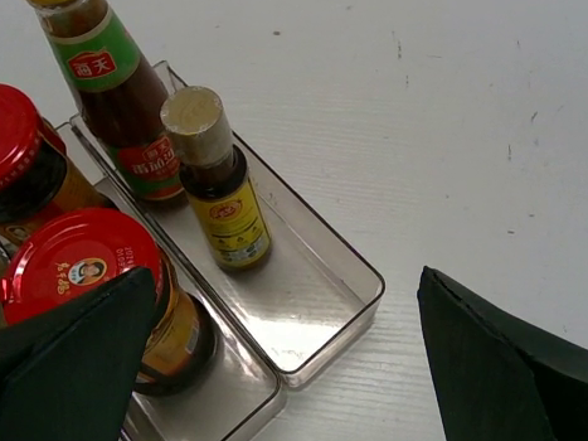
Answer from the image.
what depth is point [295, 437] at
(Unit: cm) 29.8 cm
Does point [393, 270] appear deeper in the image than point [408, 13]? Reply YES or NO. NO
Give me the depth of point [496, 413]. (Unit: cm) 8.9 cm
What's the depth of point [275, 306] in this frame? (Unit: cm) 33.6 cm
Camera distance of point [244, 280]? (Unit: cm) 34.5 cm
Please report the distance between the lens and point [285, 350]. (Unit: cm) 32.2 cm
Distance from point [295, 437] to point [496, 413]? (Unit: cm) 23.3 cm
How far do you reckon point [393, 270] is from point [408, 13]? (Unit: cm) 25.5 cm
